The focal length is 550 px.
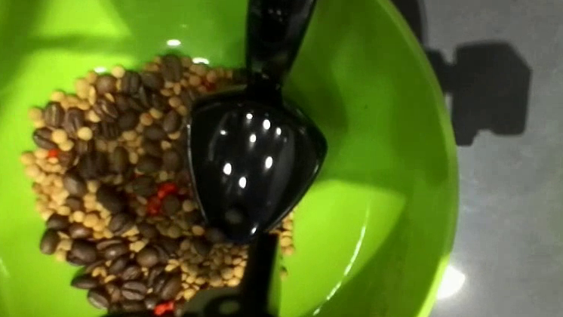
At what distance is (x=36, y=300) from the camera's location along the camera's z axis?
234mm

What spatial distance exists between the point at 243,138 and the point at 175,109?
0.054 m

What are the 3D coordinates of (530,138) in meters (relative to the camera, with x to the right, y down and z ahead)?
(0.118, -0.010, 0.254)

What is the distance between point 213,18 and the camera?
233mm

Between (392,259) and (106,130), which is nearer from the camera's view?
(392,259)

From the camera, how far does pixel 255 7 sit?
164 mm

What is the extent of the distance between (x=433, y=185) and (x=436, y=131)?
2.2cm

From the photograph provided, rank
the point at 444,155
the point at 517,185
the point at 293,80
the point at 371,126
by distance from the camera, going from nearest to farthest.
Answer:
1. the point at 444,155
2. the point at 371,126
3. the point at 293,80
4. the point at 517,185

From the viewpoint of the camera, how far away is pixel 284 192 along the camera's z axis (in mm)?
211

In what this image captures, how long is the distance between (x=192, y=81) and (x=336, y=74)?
0.066 meters

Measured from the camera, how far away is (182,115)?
0.245m

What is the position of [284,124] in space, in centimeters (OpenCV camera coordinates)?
(0.1, -1.2, 20.2)

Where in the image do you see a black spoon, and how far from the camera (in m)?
[258, 154], 0.204 m

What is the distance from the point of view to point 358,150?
0.762ft

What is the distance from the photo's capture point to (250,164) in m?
0.205

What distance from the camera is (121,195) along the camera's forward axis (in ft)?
0.819

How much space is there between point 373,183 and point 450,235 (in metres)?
0.060

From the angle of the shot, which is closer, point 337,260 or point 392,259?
point 392,259
